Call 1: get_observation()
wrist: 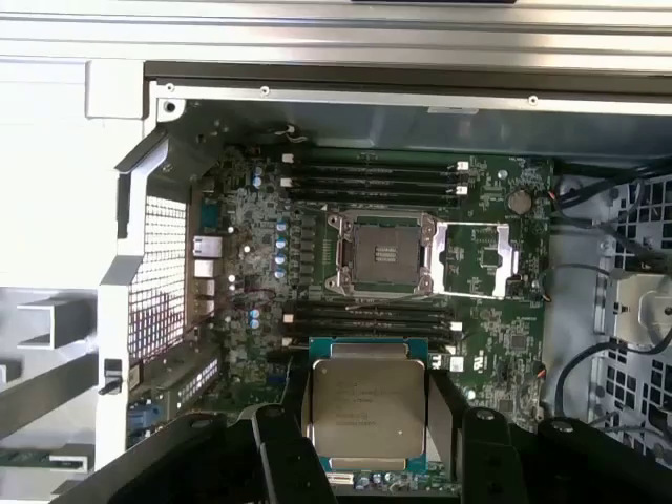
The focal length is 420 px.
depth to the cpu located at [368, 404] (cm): 15.8
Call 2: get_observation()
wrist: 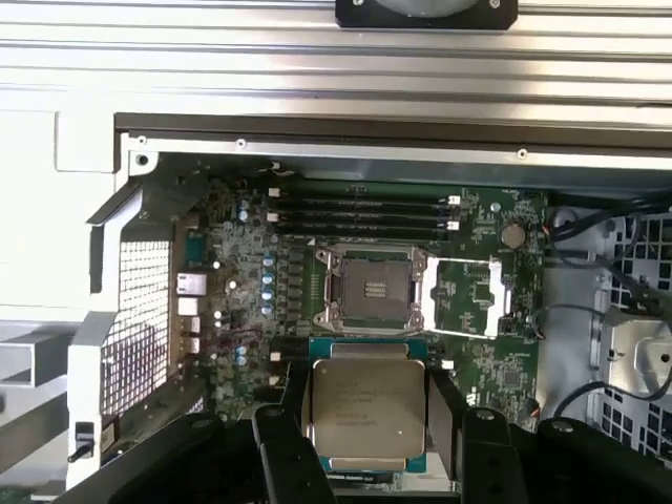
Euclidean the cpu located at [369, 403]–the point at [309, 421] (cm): 2.5
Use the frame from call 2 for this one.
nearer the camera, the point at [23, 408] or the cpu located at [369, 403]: cpu located at [369, 403]
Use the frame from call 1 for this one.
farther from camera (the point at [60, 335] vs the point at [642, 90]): point at [60, 335]
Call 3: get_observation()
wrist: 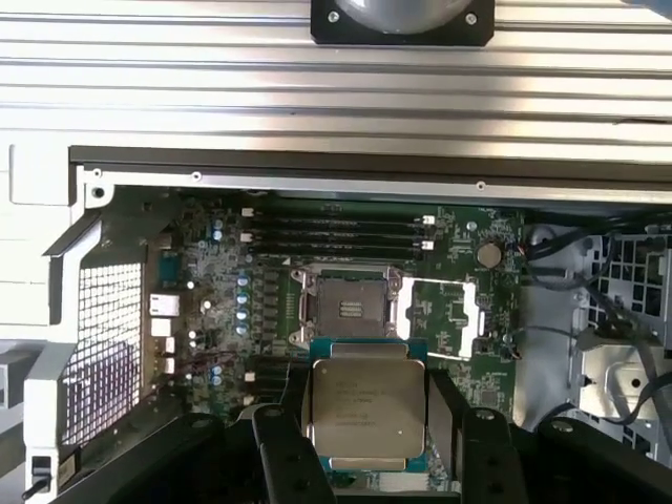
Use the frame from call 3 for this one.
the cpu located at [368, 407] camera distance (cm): 15.8
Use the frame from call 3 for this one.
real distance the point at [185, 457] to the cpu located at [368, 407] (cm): 8.3
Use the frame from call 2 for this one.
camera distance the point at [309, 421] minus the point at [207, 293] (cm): -19.4
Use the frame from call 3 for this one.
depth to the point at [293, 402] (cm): 12.5
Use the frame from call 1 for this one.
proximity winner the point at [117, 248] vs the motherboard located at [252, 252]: point at [117, 248]
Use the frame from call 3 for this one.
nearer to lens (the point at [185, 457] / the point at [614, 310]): point at [185, 457]
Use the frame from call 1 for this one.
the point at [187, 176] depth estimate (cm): 29.2
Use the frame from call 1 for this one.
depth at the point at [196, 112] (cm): 24.8
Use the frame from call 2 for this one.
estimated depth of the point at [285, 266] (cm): 35.7
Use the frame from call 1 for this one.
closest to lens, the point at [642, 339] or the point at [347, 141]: point at [642, 339]
